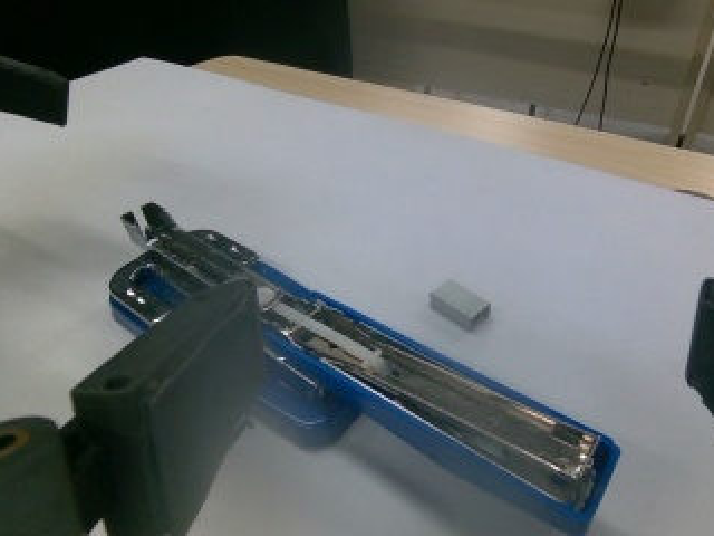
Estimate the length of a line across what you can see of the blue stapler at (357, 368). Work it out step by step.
Real size ~ 4.5 cm
Edges: (318, 443), (380, 324)
Size in the image = sqrt((380 - 318)**2 + (443 - 324)**2) = 134 px
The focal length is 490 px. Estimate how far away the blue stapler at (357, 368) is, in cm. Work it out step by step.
Distance from the camera = focal length * real size / size in the image = 490 * 4.5 / 134 = 16.5 cm
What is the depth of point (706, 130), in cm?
127.1
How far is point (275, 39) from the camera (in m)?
1.057
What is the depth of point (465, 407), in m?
0.133
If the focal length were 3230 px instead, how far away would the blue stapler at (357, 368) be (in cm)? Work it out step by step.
Distance from the camera = focal length * real size / size in the image = 3230 * 4.5 / 134 = 108.5 cm
